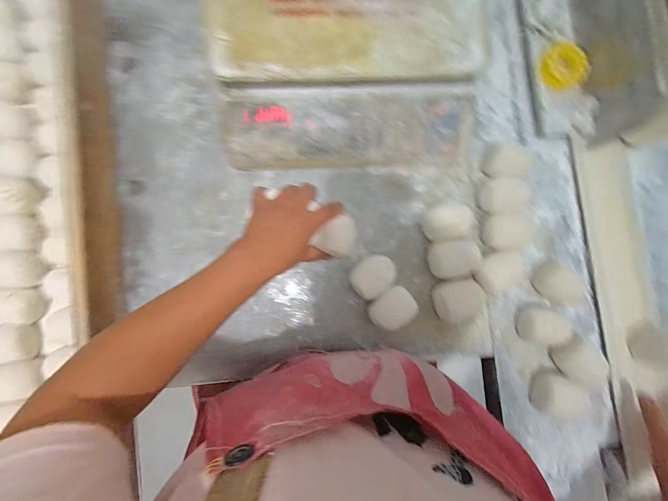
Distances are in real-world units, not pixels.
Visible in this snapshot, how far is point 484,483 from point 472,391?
23.7cm

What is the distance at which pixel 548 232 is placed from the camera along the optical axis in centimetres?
46.1

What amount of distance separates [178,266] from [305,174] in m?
0.221

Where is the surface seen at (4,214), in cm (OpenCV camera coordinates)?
(-42.7, -4.6, 40.5)

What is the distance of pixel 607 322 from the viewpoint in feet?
1.482

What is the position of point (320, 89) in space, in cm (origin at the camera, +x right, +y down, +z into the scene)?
(-1.6, -19.9, 38.5)

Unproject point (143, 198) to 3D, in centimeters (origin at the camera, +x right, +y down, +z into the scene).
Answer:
(-26.8, -7.3, 44.1)

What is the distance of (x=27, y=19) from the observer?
420mm

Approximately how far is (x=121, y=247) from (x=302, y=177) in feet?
0.876

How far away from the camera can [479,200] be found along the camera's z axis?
1.506 ft

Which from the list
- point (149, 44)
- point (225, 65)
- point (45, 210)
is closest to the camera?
point (225, 65)

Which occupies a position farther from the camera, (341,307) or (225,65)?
(341,307)

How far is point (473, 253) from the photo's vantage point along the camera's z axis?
16.76 inches

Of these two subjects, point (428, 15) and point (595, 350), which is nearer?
point (428, 15)

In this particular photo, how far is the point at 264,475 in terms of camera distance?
200mm

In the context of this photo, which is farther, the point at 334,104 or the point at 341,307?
the point at 341,307

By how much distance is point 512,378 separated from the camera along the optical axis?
1.444ft

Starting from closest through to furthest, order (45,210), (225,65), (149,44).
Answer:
1. (225,65)
2. (45,210)
3. (149,44)

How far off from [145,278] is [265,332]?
182 mm

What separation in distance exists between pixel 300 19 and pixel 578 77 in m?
0.410

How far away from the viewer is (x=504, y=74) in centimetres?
48.6

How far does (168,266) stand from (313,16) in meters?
0.373

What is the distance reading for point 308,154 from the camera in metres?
0.432
